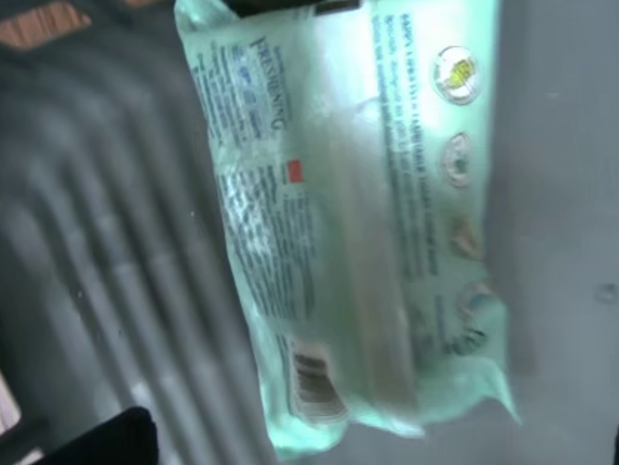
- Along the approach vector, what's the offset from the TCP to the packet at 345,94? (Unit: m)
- It's 0.040 metres.
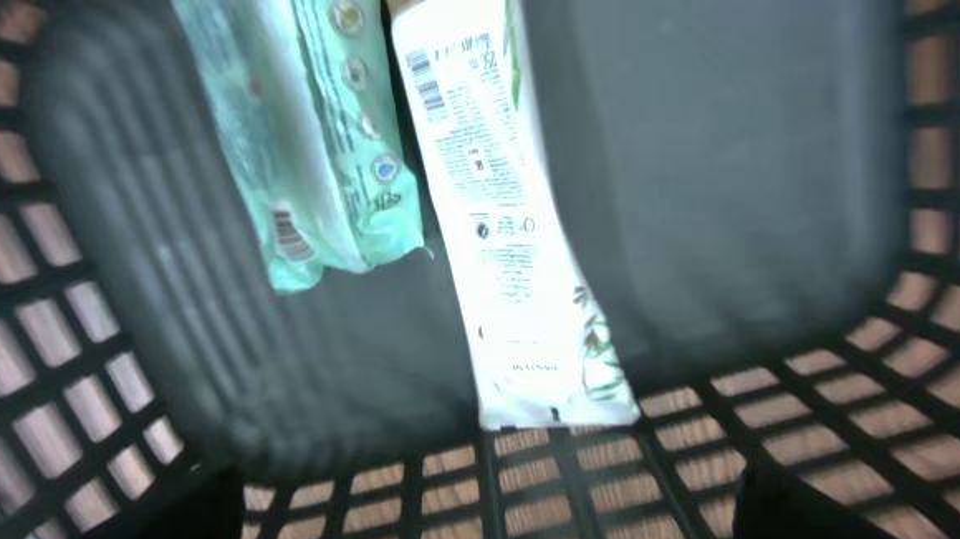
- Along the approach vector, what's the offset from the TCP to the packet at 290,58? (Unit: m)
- It's 0.136 metres.
